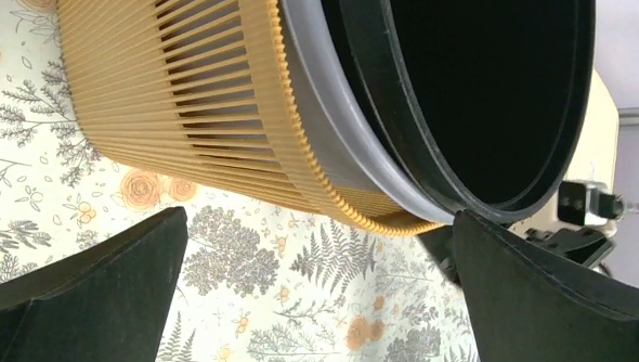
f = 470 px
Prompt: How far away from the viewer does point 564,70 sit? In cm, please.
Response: 29.3 centimeters

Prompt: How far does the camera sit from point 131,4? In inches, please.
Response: 9.6 inches

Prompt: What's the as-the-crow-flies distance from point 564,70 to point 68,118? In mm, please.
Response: 376 millimeters

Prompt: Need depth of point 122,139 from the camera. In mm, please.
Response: 326 millimeters

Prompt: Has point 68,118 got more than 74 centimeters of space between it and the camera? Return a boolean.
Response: false

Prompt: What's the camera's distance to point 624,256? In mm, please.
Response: 840 millimeters

